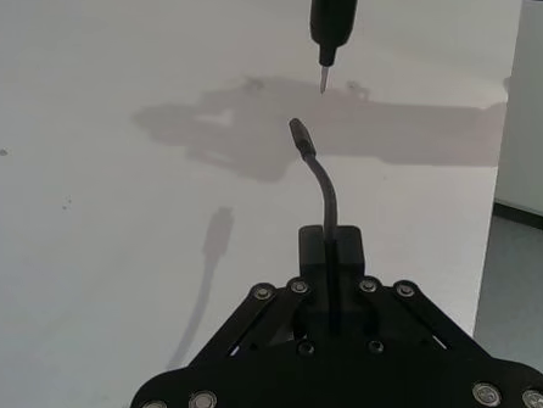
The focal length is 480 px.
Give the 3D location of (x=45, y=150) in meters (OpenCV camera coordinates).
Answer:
(-0.149, -0.035, 0.333)

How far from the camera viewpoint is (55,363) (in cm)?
25.7

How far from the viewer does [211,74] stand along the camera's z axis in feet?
1.256

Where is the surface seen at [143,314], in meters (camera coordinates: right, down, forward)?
(-0.071, 0.062, 0.273)

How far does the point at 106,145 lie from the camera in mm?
338

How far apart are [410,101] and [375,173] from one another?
0.084 m

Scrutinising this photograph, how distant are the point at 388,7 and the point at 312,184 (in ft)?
0.745

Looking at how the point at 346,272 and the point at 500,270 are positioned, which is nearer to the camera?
the point at 346,272

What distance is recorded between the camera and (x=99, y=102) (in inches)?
14.14

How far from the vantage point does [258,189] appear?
0.324 meters

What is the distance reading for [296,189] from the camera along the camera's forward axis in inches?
12.83

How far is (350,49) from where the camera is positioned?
1.348ft

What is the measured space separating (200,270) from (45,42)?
23.7 centimetres

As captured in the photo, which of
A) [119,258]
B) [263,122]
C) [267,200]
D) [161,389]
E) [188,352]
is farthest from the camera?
[263,122]

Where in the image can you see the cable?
[322,173]

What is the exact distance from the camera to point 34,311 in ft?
0.891

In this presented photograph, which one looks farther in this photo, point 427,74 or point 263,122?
point 427,74

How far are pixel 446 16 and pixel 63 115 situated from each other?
1.138 ft
